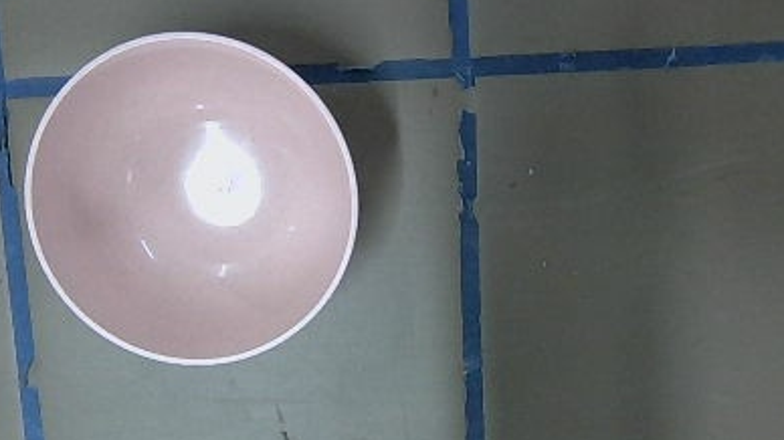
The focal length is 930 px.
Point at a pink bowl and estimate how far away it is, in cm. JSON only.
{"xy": [192, 186], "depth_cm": 47.9}
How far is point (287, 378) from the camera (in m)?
0.503
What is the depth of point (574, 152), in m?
0.479
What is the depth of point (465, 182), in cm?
48.3
